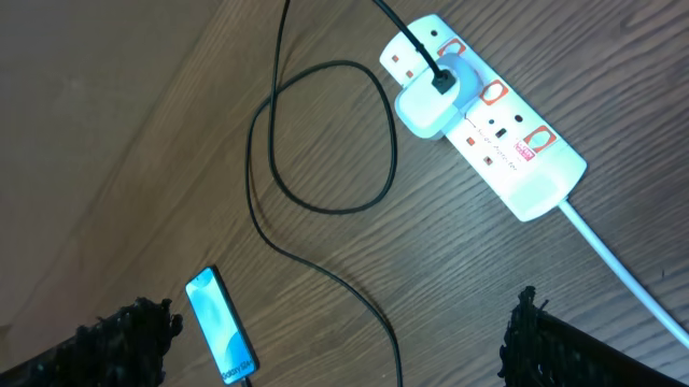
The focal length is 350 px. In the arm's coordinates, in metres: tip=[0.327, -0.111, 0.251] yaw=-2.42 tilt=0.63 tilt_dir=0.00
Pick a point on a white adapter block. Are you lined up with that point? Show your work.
White adapter block: pixel (432, 102)
Where the gripper would land if lowered vertically: (478, 222)
Error right in the image ≈ -0.029 m
Error up in the image ≈ 0.103 m
Image right, in the arm's axes = (cos(yaw), sin(yaw)) = (cos(-2.42), sin(-2.42)) = (-0.751, -0.661)
Image up, in the arm's axes = (-sin(yaw), cos(yaw)) = (0.661, -0.751)
Move = error right * image right + error up * image up = -0.029 * (-0.751, -0.661) + 0.103 * (0.661, -0.751) = (0.090, -0.058) m
New position = tip + move = (0.327, -0.111) + (0.090, -0.058) = (0.417, -0.169) m
Distance to move = sqrt(0.090^2 + (-0.058)^2) = 0.107 m
Lined up (within 0.02 m)? 0.107 >= 0.02, so no
